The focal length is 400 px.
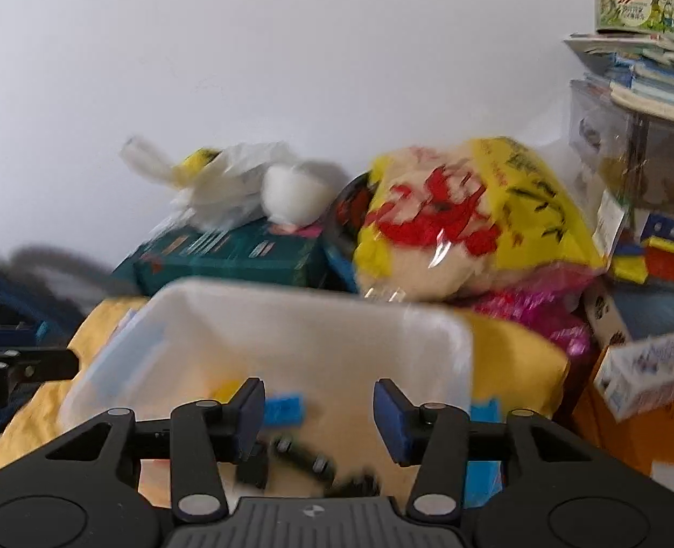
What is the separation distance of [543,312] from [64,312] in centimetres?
75.9

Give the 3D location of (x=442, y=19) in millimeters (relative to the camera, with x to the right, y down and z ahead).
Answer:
(132, -315, 411)

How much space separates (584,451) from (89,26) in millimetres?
721

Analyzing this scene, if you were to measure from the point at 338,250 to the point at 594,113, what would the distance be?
0.312m

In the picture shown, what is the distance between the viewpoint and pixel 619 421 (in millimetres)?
234

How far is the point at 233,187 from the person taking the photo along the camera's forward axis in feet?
1.576

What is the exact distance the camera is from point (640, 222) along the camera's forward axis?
301mm

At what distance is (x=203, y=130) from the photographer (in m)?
0.537

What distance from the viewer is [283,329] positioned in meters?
0.315

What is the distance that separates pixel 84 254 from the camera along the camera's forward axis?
29.06 inches

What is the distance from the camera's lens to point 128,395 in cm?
26.8

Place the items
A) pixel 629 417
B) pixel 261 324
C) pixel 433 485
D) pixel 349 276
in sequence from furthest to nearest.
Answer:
pixel 349 276, pixel 261 324, pixel 629 417, pixel 433 485

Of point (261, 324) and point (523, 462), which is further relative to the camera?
point (261, 324)

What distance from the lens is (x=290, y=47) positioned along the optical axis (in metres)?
0.456

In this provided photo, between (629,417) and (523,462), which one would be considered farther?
(629,417)

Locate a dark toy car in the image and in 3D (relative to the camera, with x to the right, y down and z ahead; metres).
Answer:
(303,458), at (-0.026, 0.150, 0.303)

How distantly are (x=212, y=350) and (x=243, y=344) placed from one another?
35 millimetres

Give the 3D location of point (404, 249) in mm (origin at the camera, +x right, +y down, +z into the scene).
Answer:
(57, -21, 335)
